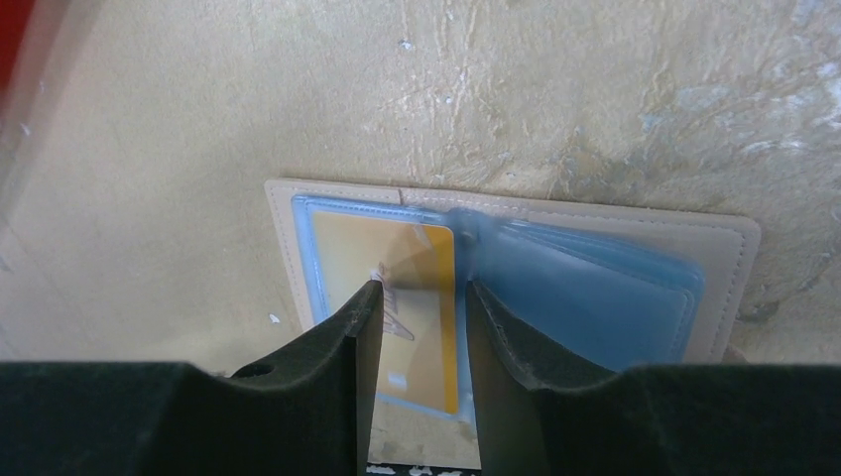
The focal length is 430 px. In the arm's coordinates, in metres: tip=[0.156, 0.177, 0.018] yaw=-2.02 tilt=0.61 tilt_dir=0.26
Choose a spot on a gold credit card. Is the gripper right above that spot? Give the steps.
Gold credit card: at (402, 263)
Going straight down, the gripper lands at: (433, 278)
Gap right in the image ≈ -0.012 m
Gap up in the image ≈ 0.003 m
Image right, in the arm's axes = (cos(yaw), sin(yaw)) = (cos(-2.02), sin(-2.02)) = (-0.434, -0.901)
Image up, in the arm's axes = (-sin(yaw), cos(yaw)) = (0.901, -0.434)
Move = gap right · image right + gap up · image up = -0.012 · (-0.434, -0.901) + 0.003 · (0.901, -0.434) = (0.008, 0.010) m
Target = tip + move = (0.156, 0.177) + (0.008, 0.010) = (0.164, 0.187) m
Distance to move = √(0.008² + 0.010²) = 0.013 m
Lined up (within 0.02 m)? 0.013 < 0.02, so yes
